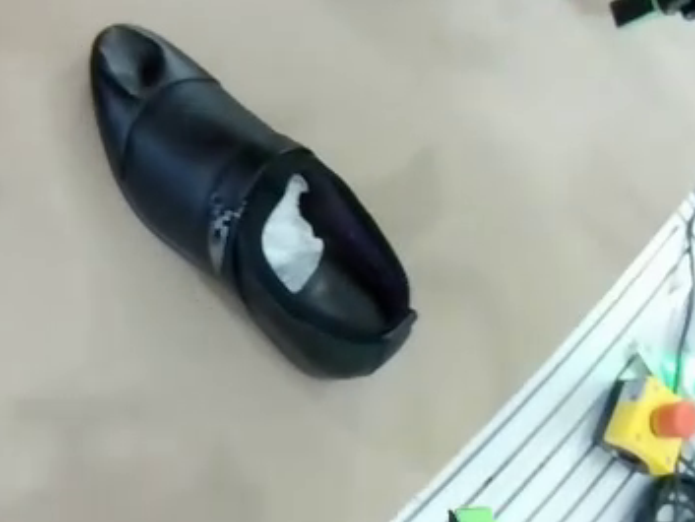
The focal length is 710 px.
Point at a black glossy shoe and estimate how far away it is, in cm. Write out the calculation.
Pixel: (203, 172)
Edges: (187, 258), (294, 142)
Apparent size = √((294 − 187)² + (258 − 142)²) = 158 px
Real size ≈ 9.3 cm
Distance = focal length × real size / apparent size = 710 × 9.3 / 158 = 41.8 cm
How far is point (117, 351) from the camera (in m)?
0.44
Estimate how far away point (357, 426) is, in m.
0.47
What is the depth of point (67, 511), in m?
0.42
